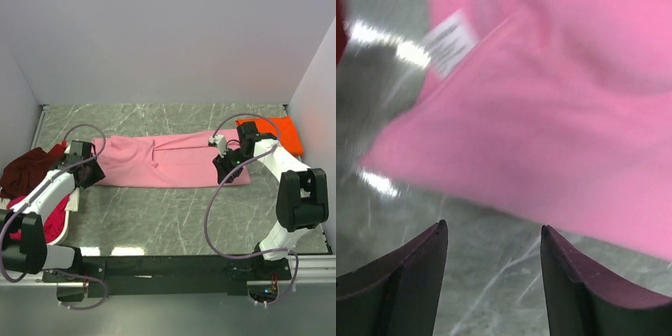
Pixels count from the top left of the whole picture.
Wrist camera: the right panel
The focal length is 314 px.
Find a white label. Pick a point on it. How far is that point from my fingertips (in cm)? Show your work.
Where the fingertips would meet: pixel (493, 231), depth ≈ 14.9 cm
White label: pixel (452, 41), depth ≈ 18.6 cm
Forward = object depth - fingertip depth = 18.6 - 14.9 = 3.7 cm
Right of the fingertips ≈ -2.6 cm
Down from the fingertips ≈ -10.9 cm
Straight-line distance = sqrt(forward^2 + right^2 + down^2) = sqrt(3.7^2 + (-2.6)^2 + (-10.9)^2) = 11.8 cm
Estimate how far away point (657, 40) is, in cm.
21.5
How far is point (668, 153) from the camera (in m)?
0.25
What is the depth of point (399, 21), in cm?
18.1
